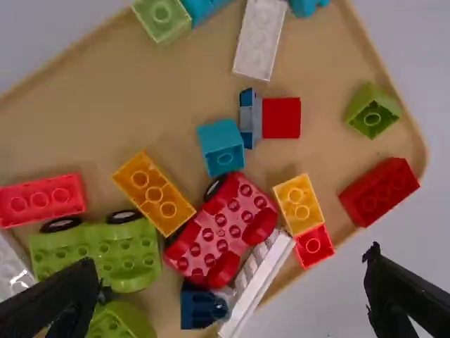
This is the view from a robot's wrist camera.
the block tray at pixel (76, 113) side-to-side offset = 5.0 inches left
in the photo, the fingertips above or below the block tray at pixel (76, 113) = below
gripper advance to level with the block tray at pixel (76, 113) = 5.9 inches
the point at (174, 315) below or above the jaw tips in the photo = below
